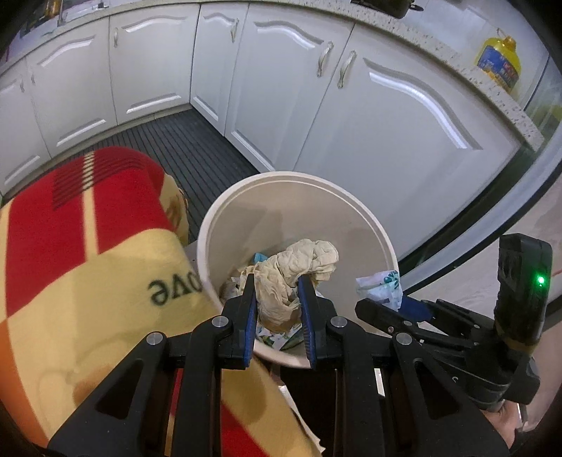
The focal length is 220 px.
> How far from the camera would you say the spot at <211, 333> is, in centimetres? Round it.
About 7 cm.
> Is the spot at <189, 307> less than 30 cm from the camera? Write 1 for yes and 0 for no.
1
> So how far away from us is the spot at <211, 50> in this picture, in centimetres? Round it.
I'd say 71 cm.
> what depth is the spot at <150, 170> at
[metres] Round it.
I'd estimate 0.23 m.
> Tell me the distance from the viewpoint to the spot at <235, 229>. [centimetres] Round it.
Looks like 32 cm.
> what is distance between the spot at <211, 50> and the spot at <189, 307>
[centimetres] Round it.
Straight line: 108 cm.
